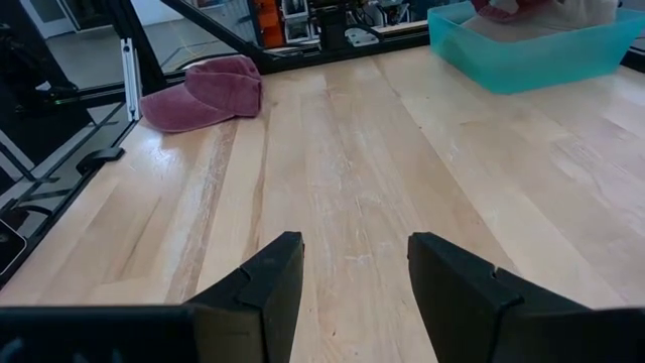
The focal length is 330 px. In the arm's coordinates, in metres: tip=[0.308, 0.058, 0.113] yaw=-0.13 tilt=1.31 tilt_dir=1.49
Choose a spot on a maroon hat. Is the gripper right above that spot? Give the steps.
Maroon hat: at (218, 95)
Going straight down, the gripper lands: below the image
Gap right in the image: about -0.186 m
Gap up in the image: about 0.398 m
Image right, in the arm's axes = (cos(yaw), sin(yaw)) = (cos(-0.13), sin(-0.13)) = (0.992, -0.130)
Image up, in the arm's axes = (-sin(yaw), cos(yaw)) = (0.130, 0.992)
Move = gap right * image right + gap up * image up = -0.186 * (0.992, -0.130) + 0.398 * (0.130, 0.992) = (-0.133, 0.419) m
New position = tip + move = (0.308, 0.058) + (-0.133, 0.419) = (0.175, 0.477) m
Length of the move = sqrt((-0.133)^2 + 0.419^2) = 0.440 m
Lined up (within 0.02 m)? 0.440 >= 0.02, so no
